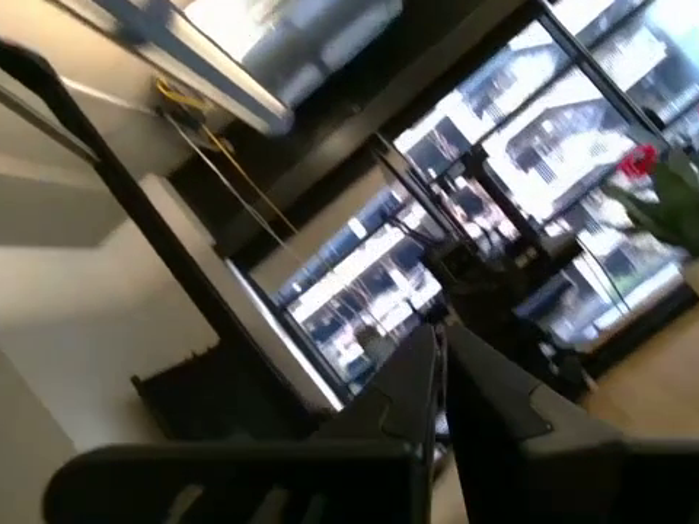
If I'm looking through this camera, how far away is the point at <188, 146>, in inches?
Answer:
About 156.2 inches from the camera.
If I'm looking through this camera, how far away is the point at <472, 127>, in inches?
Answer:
About 146.7 inches from the camera.
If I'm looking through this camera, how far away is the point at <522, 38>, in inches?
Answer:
About 141.1 inches from the camera.
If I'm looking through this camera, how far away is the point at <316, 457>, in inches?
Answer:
About 1.4 inches from the camera.
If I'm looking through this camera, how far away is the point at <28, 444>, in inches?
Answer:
About 100.2 inches from the camera.
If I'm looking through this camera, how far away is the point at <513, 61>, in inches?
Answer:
About 142.2 inches from the camera.
